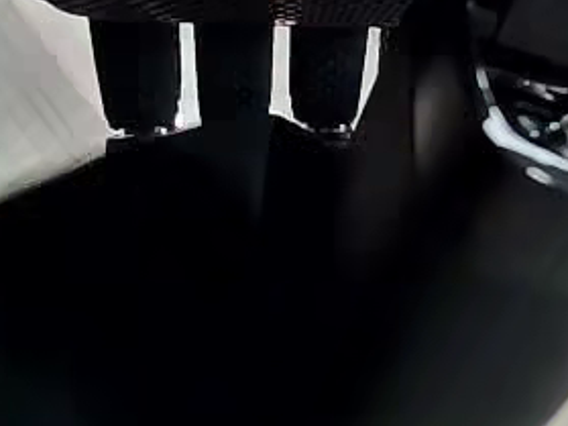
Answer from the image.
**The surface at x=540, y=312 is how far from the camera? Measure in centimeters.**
I'd estimate 6 centimeters.

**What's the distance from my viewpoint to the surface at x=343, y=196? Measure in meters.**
Estimated at 0.07 meters.

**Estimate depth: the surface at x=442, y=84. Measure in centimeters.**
It's roughly 6 centimeters from the lens.

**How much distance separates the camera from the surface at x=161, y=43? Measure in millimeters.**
The depth is 130 millimeters.

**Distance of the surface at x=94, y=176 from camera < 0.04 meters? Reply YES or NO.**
NO.

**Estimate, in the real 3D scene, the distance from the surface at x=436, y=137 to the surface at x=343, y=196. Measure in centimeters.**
My estimate is 2 centimeters.

